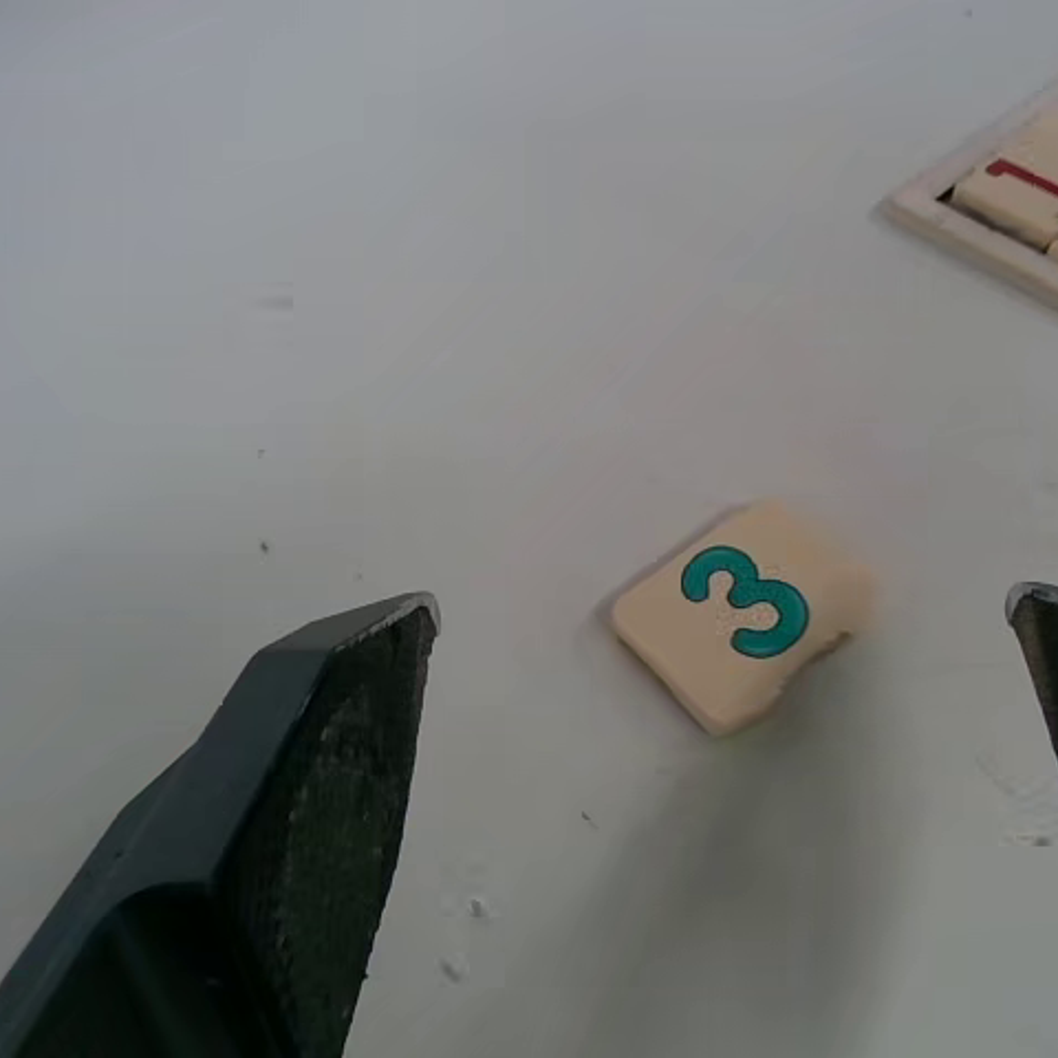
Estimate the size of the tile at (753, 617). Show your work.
True size ≈ 2.6 cm
Edge pixels: (687, 543), (800, 669)
Size in pixels = √((800 - 687)² + (669 - 543)²) = 169 px
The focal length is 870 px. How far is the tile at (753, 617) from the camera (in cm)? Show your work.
Depth = focal length × true size / size in pixels = 870 × 2.6 / 169 = 13.4 cm
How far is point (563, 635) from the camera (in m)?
0.128
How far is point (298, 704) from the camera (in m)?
0.069
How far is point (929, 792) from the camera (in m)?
0.117
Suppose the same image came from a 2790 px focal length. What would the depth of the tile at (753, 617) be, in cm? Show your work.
Depth = focal length × true size / size in pixels = 2790 × 2.6 / 169 = 42.9 cm
